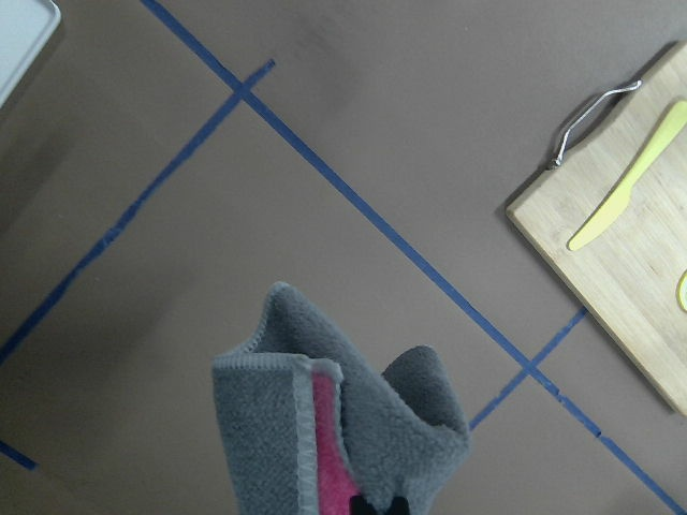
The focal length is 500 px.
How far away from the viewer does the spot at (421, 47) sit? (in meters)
The spot at (421, 47) sits about 0.447 meters away.

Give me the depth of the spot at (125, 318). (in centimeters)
Roughly 45.8 centimeters.

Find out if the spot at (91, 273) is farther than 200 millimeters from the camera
yes

